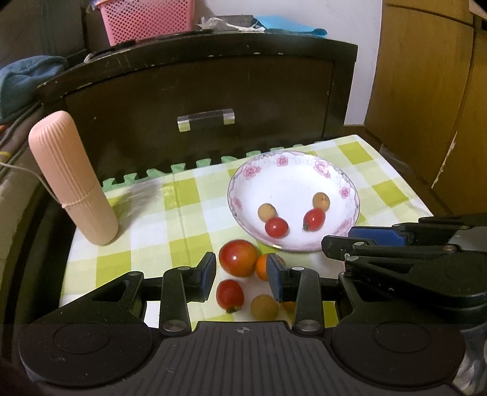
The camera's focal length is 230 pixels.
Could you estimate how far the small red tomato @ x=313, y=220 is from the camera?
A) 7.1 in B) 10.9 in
B
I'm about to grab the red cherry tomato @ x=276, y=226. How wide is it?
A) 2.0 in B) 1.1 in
B
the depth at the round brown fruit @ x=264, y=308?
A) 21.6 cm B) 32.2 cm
A
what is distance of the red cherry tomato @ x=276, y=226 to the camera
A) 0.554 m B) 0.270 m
B
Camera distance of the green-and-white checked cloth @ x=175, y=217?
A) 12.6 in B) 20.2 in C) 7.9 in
A
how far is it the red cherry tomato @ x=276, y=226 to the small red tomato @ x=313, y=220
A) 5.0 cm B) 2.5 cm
A
